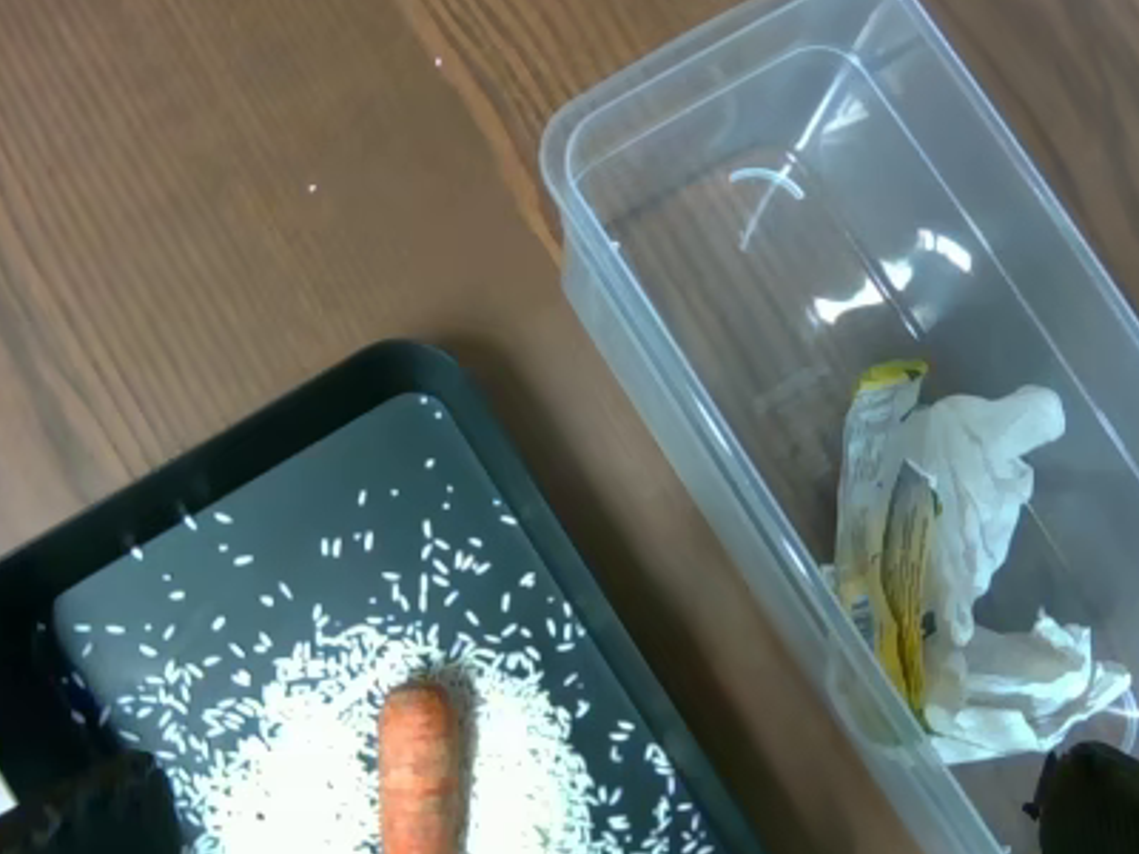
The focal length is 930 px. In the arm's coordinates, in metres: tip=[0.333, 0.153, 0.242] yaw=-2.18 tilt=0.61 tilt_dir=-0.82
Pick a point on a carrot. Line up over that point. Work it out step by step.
Carrot: pixel (420, 744)
Spot straight below the gripper: (497, 657)
Offset right in the picture ≈ -0.026 m
Offset up in the picture ≈ -0.028 m
Picture right, in the arm's axes = (cos(yaw), sin(yaw)) = (cos(-2.18), sin(-2.18)) = (-0.572, -0.820)
Picture up, in the arm's axes = (-sin(yaw), cos(yaw)) = (0.820, -0.572)
Move = offset right * picture right + offset up * picture up = -0.026 * (-0.572, -0.820) + (-0.028) * (0.820, -0.572) = (-0.008, 0.037) m
Target = tip + move = (0.333, 0.153) + (-0.008, 0.037) = (0.325, 0.190) m
Length of the move = sqrt((-0.008)^2 + 0.037^2) = 0.038 m
Already lined up (within 0.02 m)? 0.038 >= 0.02, so no
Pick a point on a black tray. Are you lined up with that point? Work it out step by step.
Black tray: pixel (9, 659)
Spot straight below the gripper: (497, 657)
Offset right in the picture ≈ -0.166 m
Offset up in the picture ≈ -0.001 m
Picture right, in the arm's axes = (cos(yaw), sin(yaw)) = (cos(-2.18), sin(-2.18)) = (-0.572, -0.820)
Picture up, in the arm's axes = (-sin(yaw), cos(yaw)) = (0.820, -0.572)
Move = offset right * picture right + offset up * picture up = -0.166 * (-0.572, -0.820) + (-0.001) * (0.820, -0.572) = (0.094, 0.137) m
Target = tip + move = (0.333, 0.153) + (0.094, 0.137) = (0.427, 0.290) m
Length of the move = sqrt(0.094^2 + 0.137^2) = 0.166 m
Lined up (within 0.02 m)? 0.166 >= 0.02, so no
